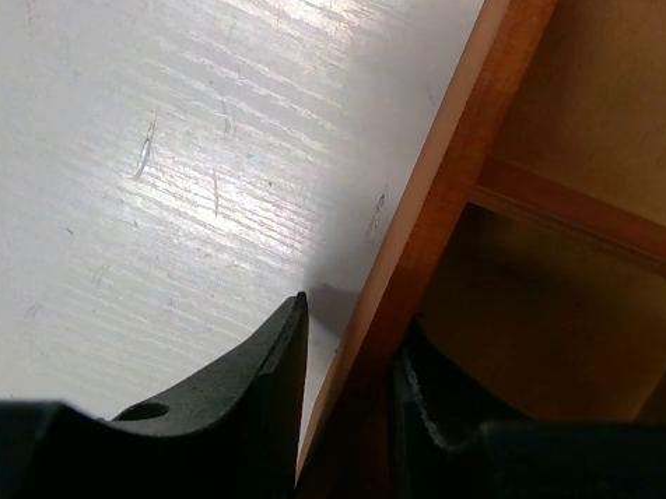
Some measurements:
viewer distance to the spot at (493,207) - 4.1 in
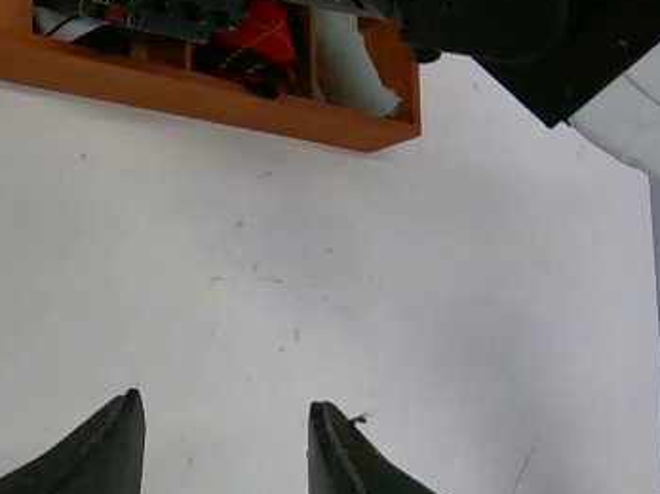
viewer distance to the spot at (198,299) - 17.0 in
